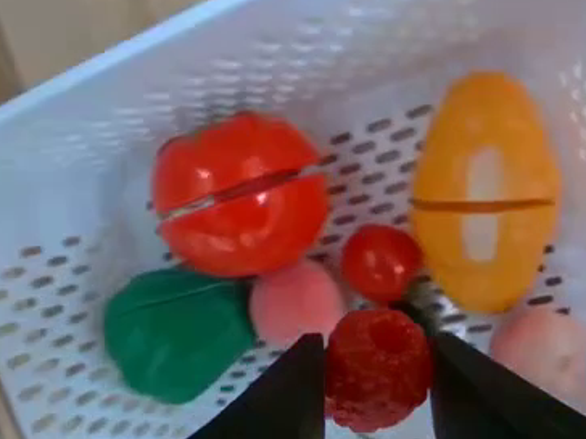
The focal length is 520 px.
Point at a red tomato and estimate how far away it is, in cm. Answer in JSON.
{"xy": [239, 193], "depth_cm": 15.0}
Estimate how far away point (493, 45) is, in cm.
14.1
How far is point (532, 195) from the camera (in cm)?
14.2
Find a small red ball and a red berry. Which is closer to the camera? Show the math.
Small red ball: pixel (379, 261), depth ≈ 16.9 cm
Red berry: pixel (374, 367), depth ≈ 9.6 cm
Compare the depths: 9.6 < 16.9
Answer: red berry
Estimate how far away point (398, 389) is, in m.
0.096
